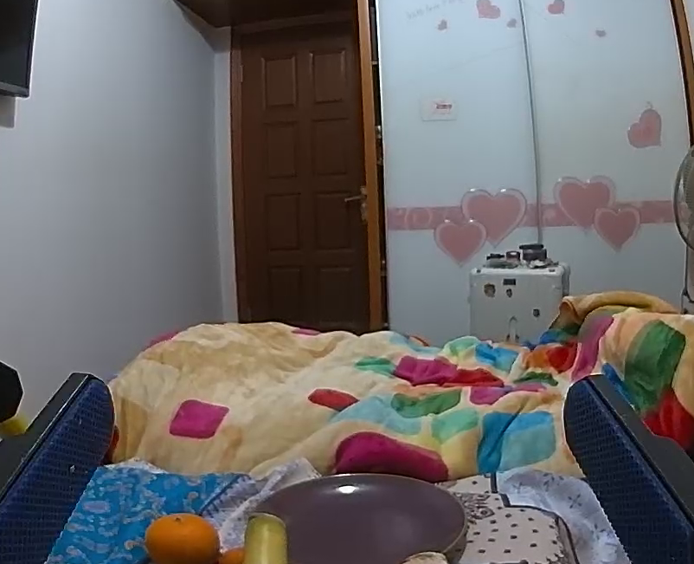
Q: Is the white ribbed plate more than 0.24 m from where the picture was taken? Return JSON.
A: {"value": null}
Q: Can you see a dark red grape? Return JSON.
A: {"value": false}
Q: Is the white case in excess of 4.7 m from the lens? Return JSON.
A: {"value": false}
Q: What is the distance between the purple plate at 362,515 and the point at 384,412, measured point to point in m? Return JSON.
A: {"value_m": 0.329}
